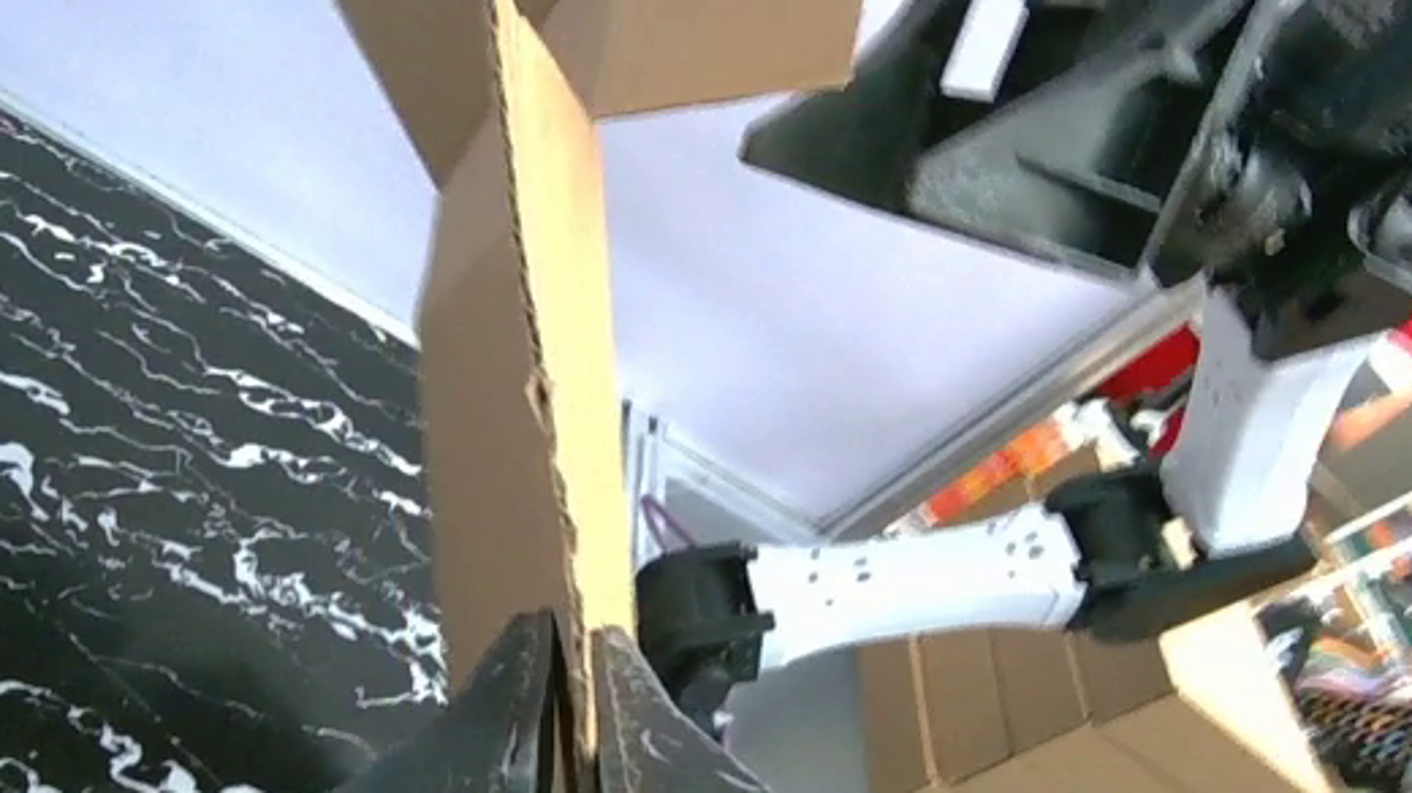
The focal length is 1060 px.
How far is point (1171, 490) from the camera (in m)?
0.612
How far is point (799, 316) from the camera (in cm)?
85.4
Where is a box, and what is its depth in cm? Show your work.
Pixel: (997, 726)
Edge pixels: (870, 752), (1294, 715)
Apparent size = √((1294 − 870)² + (752 − 715)²) = 426 px
Actual size ≈ 30.2 cm
Depth = focal length × actual size ÷ apparent size = 1060 × 30.2 ÷ 426 = 75.1 cm
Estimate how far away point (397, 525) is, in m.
0.700
